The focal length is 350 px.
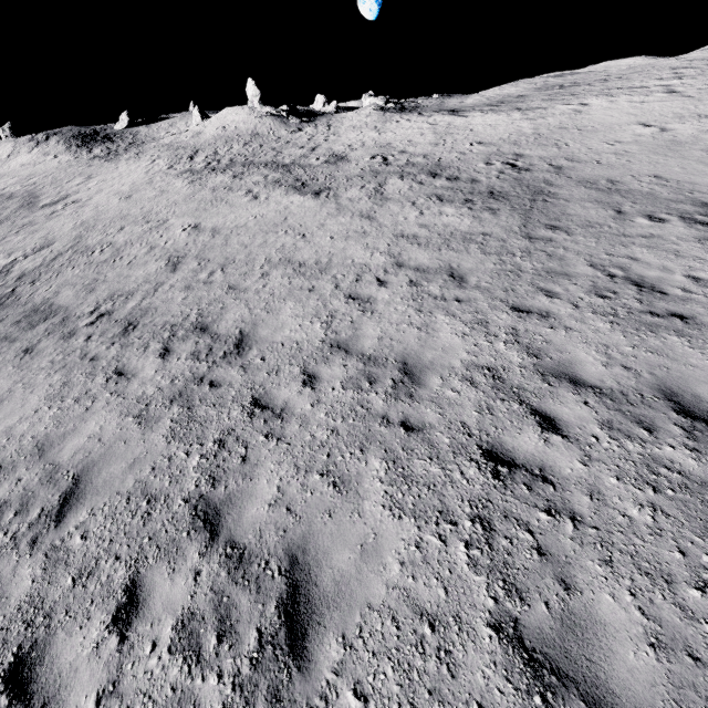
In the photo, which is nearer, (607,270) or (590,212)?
(607,270)

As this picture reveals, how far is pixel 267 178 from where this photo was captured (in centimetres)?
2197

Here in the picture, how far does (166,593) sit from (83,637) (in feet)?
2.82

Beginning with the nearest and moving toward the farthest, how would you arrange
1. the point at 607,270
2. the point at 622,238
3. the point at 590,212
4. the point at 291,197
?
the point at 607,270
the point at 622,238
the point at 590,212
the point at 291,197

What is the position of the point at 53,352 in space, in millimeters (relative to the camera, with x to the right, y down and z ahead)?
(-8126, -45, 9578)

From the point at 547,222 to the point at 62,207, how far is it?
3229cm

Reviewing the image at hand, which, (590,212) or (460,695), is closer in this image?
(460,695)

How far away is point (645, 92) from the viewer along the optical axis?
23.1 metres

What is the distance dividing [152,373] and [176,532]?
4.39 meters

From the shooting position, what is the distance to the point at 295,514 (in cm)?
459

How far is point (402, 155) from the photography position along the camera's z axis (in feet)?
69.6

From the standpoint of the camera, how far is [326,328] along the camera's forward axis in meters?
8.38

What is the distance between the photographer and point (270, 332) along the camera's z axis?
28.3ft

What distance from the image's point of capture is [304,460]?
530cm

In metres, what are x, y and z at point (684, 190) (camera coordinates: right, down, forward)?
(10.95, -5.41, 11.73)

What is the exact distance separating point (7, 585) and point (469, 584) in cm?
560

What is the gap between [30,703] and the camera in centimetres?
341

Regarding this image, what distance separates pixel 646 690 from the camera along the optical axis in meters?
2.85

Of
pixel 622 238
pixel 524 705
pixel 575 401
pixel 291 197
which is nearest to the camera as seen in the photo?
pixel 524 705

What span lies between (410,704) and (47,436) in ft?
24.5

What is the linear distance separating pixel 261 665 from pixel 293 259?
1085 centimetres

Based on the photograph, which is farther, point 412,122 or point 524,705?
point 412,122

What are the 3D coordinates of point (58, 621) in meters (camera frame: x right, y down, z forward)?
(-3.33, 3.01, 3.98)
